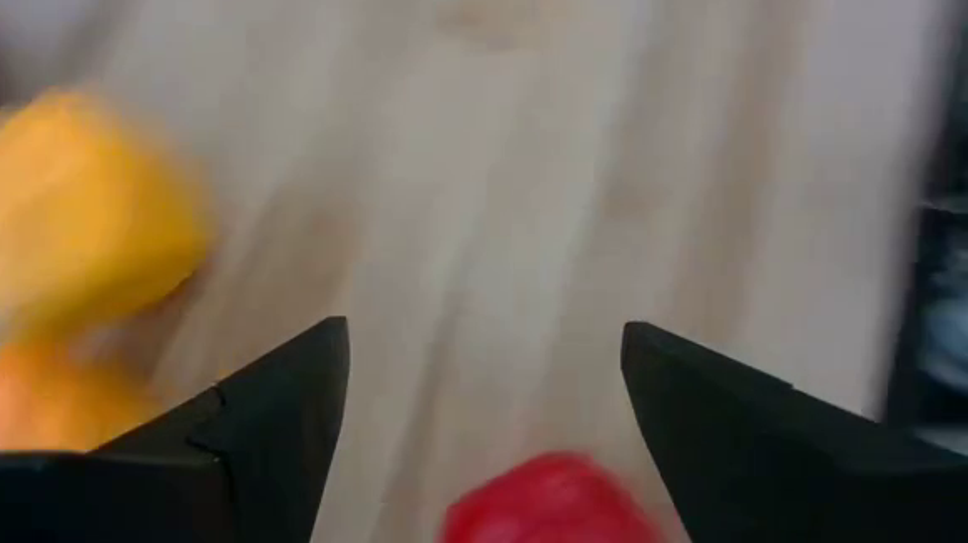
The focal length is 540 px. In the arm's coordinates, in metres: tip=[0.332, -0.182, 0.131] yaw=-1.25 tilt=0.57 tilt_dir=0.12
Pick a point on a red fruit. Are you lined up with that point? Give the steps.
Red fruit: pixel (557, 502)
Where the gripper would land: (428, 352)
Gap right in the picture ≈ 0.036 m
Gap up in the picture ≈ -0.048 m
Picture right, in the arm's axes = (cos(yaw), sin(yaw)) = (cos(-1.25), sin(-1.25)) = (0.315, -0.949)
Picture up, in the arm's axes = (-sin(yaw), cos(yaw)) = (0.949, 0.315)
Move = gap right × picture right + gap up × picture up = 0.036 × (0.315, -0.949) + (-0.048) × (0.949, 0.315) = (-0.034, -0.049) m
Goal = tip + move = (0.332, -0.182) + (-0.034, -0.049) = (0.298, -0.231) m
Distance to move = √((-0.034)² + (-0.049)²) = 0.060 m
Lined up (within 0.02 m)? 0.060 ≥ 0.02, so no
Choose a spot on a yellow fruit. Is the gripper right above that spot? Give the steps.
Yellow fruit: pixel (62, 224)
Where the gripper would land: (428, 352)
Gap right in the picture ≈ -0.117 m
Gap up in the picture ≈ 0.037 m
Picture right, in the arm's axes = (cos(yaw), sin(yaw)) = (cos(-1.25), sin(-1.25)) = (0.315, -0.949)
Picture up, in the arm's axes = (-sin(yaw), cos(yaw)) = (0.949, 0.315)
Move = gap right × picture right + gap up × picture up = -0.117 × (0.315, -0.949) + 0.037 × (0.949, 0.315) = (-0.002, 0.123) m
Goal = tip + move = (0.332, -0.182) + (-0.002, 0.123) = (0.330, -0.059) m
Distance to move = √((-0.002)² + 0.123²) = 0.123 m
Lined up (within 0.02 m)? 0.123 ≥ 0.02, so no
